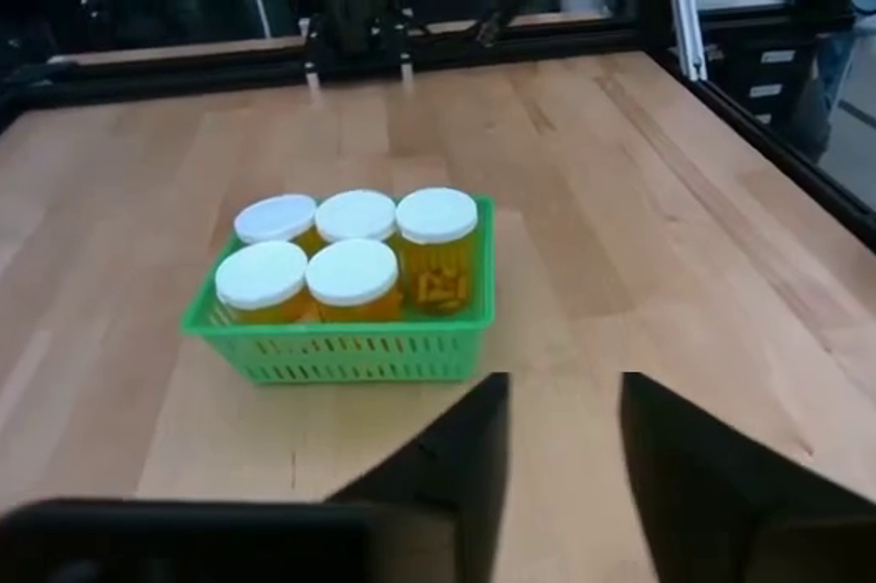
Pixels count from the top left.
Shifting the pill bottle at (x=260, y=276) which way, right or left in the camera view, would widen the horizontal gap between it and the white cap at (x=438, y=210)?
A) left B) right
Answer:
A)
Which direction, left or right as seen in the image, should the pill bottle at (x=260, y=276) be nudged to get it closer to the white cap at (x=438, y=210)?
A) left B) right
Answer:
B)
